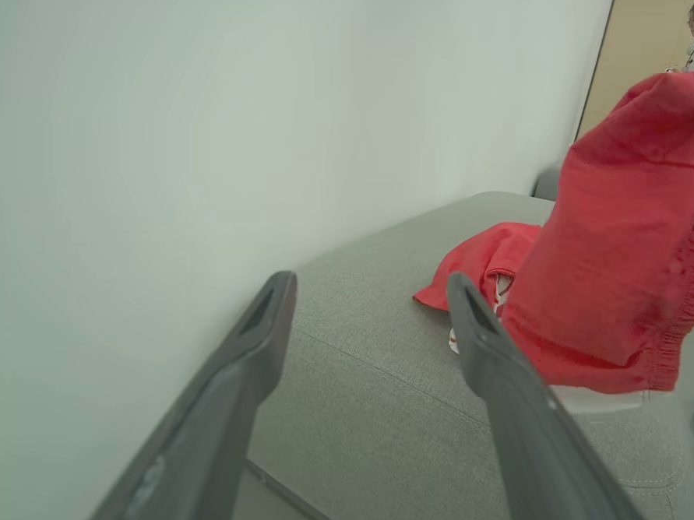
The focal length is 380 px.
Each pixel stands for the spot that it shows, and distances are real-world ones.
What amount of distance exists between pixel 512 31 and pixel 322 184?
76.2cm

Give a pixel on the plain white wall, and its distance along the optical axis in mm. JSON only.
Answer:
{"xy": [179, 128], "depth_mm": 416}

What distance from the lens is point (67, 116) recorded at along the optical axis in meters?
0.336

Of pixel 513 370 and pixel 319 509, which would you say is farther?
pixel 319 509

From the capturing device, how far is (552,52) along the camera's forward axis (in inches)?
50.40

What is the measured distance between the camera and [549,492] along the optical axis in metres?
0.062

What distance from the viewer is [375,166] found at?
71.6cm

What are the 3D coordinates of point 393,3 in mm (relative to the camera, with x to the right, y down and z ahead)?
(75, -405, 592)

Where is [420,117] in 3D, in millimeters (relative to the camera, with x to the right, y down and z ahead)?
(153, -292, 775)

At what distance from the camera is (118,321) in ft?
1.434

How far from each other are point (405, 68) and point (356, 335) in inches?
20.02

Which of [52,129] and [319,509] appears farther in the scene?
[319,509]

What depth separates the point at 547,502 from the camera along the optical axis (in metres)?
0.061

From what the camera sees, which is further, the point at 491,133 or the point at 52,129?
the point at 491,133

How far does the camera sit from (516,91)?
1141 mm

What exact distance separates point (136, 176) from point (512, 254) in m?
0.396

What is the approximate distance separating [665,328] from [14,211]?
49.3 centimetres

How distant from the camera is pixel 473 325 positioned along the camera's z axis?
0.099 metres
